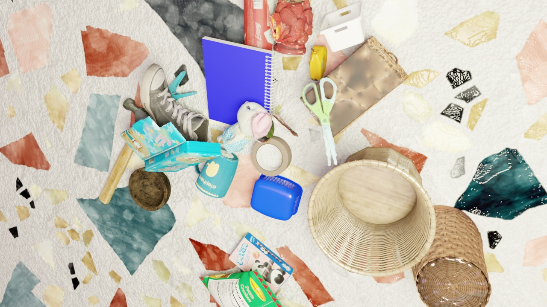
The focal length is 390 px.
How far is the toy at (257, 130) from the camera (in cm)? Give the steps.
Endpoints: (217, 139), (284, 121)
Physical span ~ 15.6 cm
Apparent span = sqrt((284 - 217)**2 + (139 - 121)**2) = 69 px
Depth = focal length * physical span / apparent span = 390 * 15.6 / 69 = 88.2 cm
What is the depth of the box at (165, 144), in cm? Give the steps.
Endpoints: (121, 133), (219, 156)
Physical span ~ 23.6 cm
Apparent span = sqrt((219 - 121)**2 + (156 - 133)**2) = 101 px
Depth = focal length * physical span / apparent span = 390 * 23.6 / 101 = 91.1 cm
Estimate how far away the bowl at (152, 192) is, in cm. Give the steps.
Endpoints: (144, 168), (144, 209)
Physical span ~ 11.1 cm
Apparent span = 209 - 168 = 41 px
Depth = focal length * physical span / apparent span = 390 * 11.1 / 41 = 105.6 cm
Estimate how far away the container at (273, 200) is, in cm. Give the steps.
Endpoints: (252, 190), (299, 203)
Physical span ~ 11.7 cm
Apparent span = sqrt((299 - 252)**2 + (203 - 190)**2) = 49 px
Depth = focal length * physical span / apparent span = 390 * 11.7 / 49 = 93.1 cm
